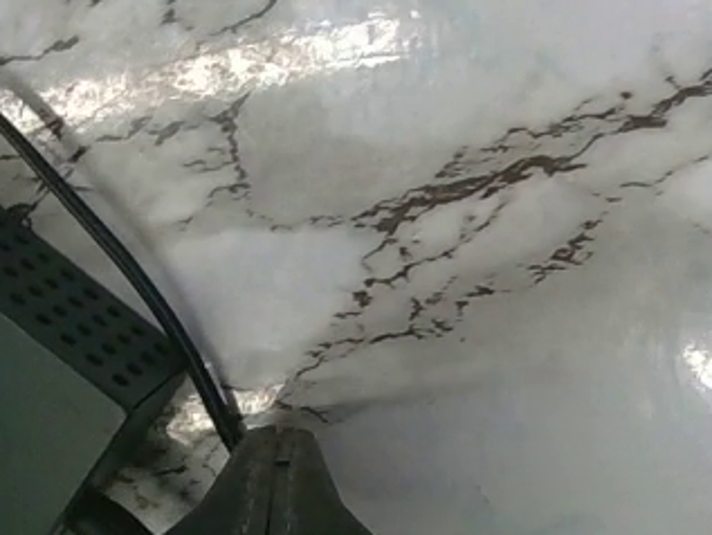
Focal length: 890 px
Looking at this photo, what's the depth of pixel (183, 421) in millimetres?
154
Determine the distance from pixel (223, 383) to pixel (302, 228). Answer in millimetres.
31
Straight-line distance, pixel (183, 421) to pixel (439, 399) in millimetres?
46
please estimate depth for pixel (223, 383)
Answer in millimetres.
150
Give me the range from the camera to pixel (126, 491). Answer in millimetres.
159
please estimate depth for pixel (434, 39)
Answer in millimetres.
130
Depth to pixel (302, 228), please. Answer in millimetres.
141
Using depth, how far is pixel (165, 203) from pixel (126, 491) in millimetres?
55
